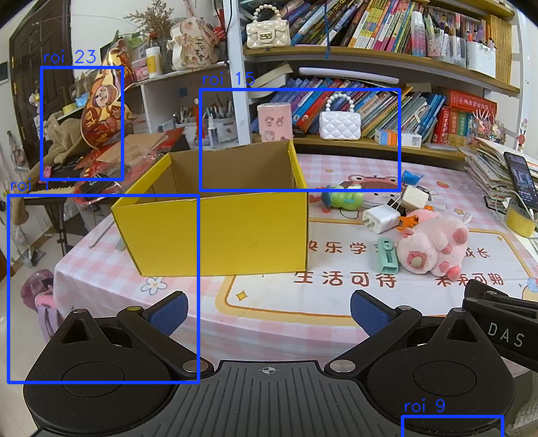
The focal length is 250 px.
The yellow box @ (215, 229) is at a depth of 28 cm.
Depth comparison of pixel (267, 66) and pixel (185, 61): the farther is pixel (267, 66).
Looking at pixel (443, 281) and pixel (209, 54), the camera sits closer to pixel (443, 281).
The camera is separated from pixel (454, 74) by 53 cm.
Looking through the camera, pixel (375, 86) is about 63 cm away.
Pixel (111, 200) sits 59 cm from the camera.
